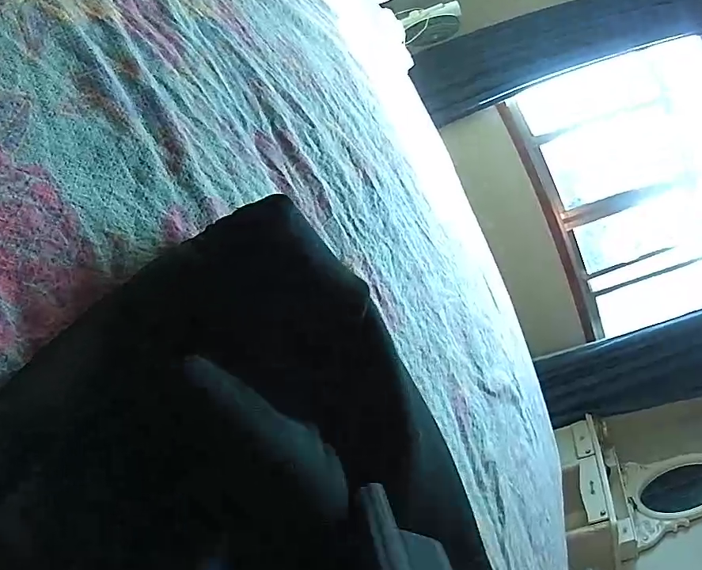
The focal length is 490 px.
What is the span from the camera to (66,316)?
0.412 feet

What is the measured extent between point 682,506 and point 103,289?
11.169 ft

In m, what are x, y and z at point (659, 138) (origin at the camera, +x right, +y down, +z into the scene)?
(2.176, -1.134, 2.808)

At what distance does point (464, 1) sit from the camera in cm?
267.6

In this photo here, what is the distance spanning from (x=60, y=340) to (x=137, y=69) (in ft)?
0.482

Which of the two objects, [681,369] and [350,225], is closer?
[350,225]

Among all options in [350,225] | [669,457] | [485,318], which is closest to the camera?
[350,225]

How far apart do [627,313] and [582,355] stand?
551 mm

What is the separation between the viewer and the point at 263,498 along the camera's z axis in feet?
0.365

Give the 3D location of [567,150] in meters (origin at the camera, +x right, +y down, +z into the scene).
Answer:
(1.503, -0.985, 3.044)

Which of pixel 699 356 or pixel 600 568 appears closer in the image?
pixel 600 568

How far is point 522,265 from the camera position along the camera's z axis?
3.237m

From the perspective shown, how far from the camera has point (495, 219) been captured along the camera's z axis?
3.202 meters

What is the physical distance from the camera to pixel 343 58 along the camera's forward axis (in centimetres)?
64.8

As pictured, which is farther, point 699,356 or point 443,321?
point 699,356

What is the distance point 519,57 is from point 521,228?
116.1 cm

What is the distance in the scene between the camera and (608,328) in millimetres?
3255

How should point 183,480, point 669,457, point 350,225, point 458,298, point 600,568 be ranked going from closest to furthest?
point 183,480, point 350,225, point 458,298, point 600,568, point 669,457

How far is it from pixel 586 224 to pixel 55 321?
3536mm

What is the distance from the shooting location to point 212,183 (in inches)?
8.80

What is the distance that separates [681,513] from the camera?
7.408 feet

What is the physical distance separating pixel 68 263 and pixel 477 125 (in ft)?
10.664

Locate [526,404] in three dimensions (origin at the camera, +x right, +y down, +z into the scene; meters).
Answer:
(0.446, 0.283, 1.130)
